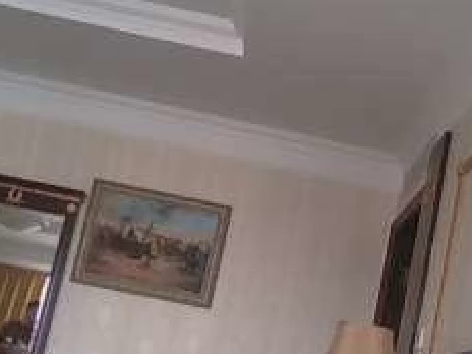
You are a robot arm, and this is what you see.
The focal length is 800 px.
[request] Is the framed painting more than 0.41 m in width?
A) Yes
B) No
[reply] A) Yes
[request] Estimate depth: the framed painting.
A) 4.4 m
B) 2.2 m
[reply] A) 4.4 m
